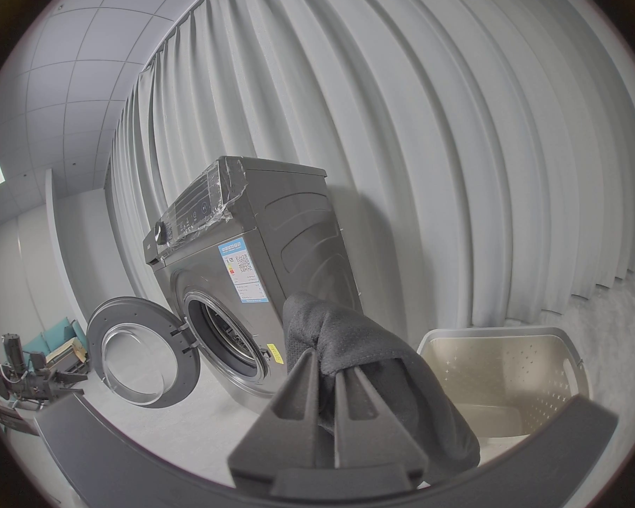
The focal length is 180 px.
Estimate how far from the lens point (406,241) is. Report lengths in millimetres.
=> About 659 mm.
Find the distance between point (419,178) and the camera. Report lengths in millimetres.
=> It's about 600 mm away.
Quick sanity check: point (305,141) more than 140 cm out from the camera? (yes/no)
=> No
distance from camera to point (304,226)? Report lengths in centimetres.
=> 40.1 cm from the camera.
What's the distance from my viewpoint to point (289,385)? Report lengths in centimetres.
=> 6.2 cm.
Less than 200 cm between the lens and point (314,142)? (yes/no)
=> Yes
